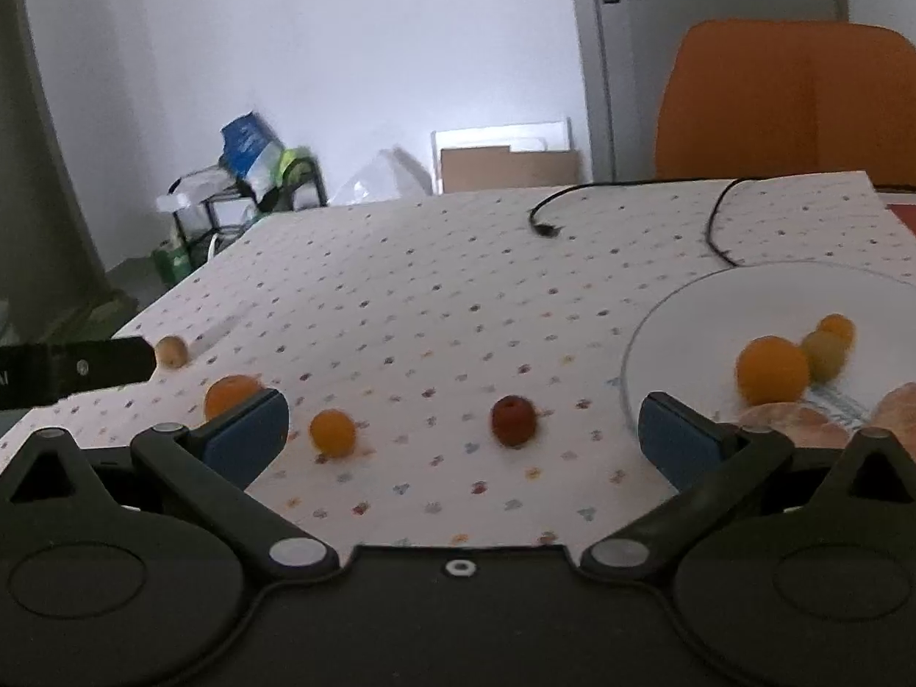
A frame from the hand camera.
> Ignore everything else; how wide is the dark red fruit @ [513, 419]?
2.4 centimetres
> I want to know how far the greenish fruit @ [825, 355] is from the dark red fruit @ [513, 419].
I'd say 16.5 centimetres.
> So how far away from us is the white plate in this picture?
Somewhere near 28.2 centimetres.
